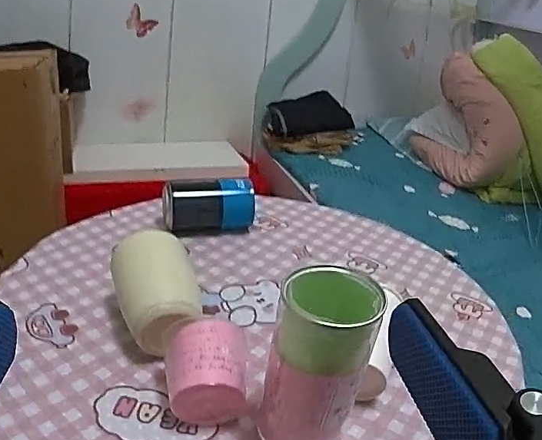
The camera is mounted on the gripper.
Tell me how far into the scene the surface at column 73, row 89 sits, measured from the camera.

58.3 inches.

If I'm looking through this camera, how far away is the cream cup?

14.8 inches.

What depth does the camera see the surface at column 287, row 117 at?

69.1 inches.

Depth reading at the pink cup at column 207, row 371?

12.7 inches.

